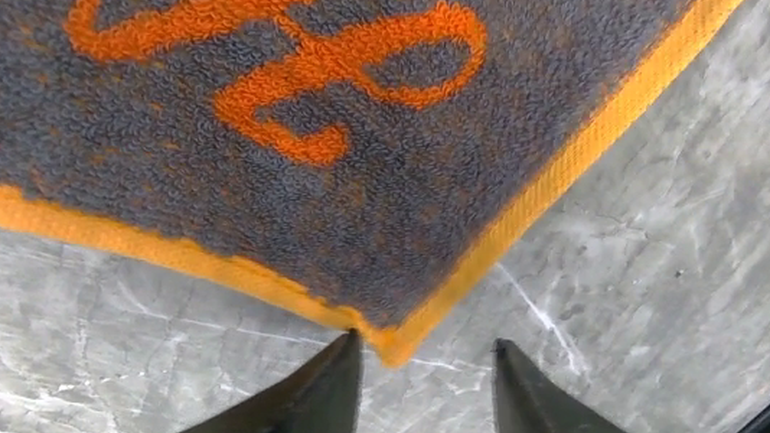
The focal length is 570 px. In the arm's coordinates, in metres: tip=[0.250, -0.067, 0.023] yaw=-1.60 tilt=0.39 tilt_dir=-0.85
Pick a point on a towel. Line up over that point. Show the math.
Towel: at (322, 123)
Spot straight below the gripper: (418, 326)
Error right in the picture ≈ -0.020 m
Error up in the picture ≈ 0.060 m
Picture right, in the arm's axes = (cos(yaw), sin(yaw)) = (cos(-1.60), sin(-1.60)) = (-0.029, -1.000)
Picture up, in the arm's axes = (-sin(yaw), cos(yaw)) = (1.000, -0.029)
Move = error right × picture right + error up × picture up = -0.020 × (-0.029, -1.000) + 0.060 × (1.000, -0.029) = (0.061, 0.018) m
Target = tip + move = (0.250, -0.067) + (0.061, 0.018) = (0.311, -0.049) m
Length of the move = √(0.061² + 0.018²) = 0.064 m
Lined up already (within 0.02 m)? 0.064 ≥ 0.02, so no
